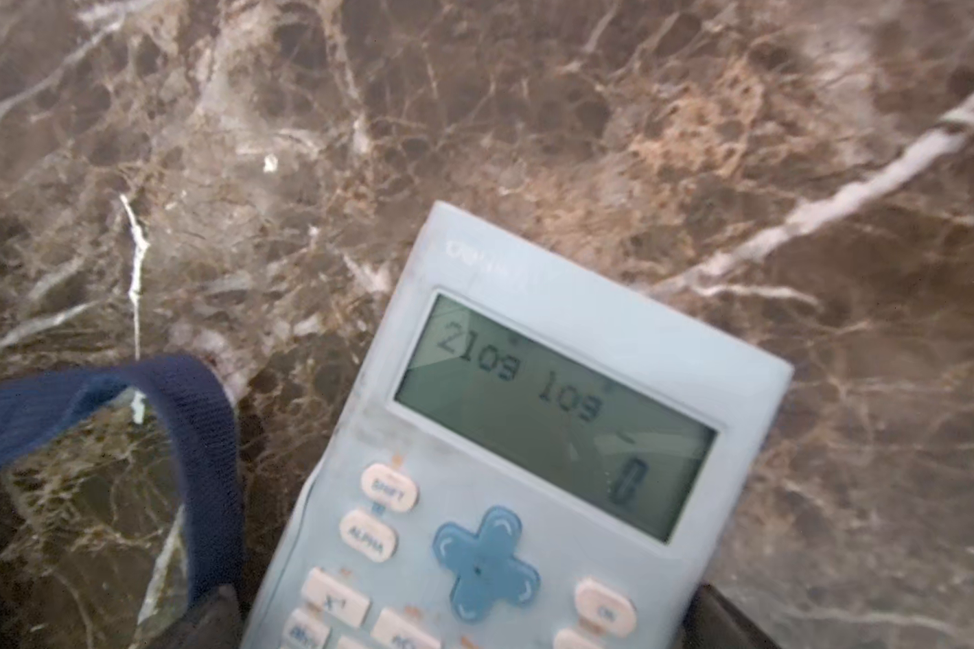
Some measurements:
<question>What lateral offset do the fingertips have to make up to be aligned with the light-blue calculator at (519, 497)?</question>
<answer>Roughly 1.3 centimeters to the right.</answer>
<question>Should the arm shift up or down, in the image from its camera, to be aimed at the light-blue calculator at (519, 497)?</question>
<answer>Up.</answer>
